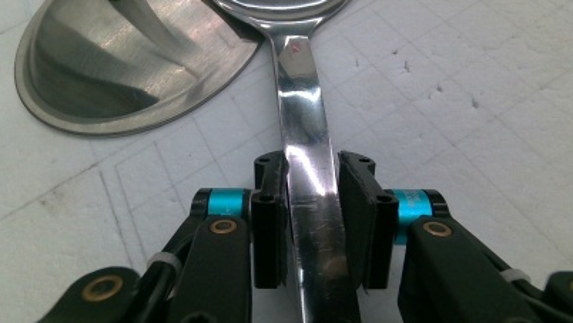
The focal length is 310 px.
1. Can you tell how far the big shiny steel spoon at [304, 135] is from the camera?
10.2 cm
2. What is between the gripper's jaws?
A shiny metal utensil handle
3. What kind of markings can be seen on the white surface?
The white surface has thin, faint straight lines and some small dark scuffs and nicks.
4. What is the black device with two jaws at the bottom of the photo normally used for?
It is a gripper, used for grasping and holding objects.
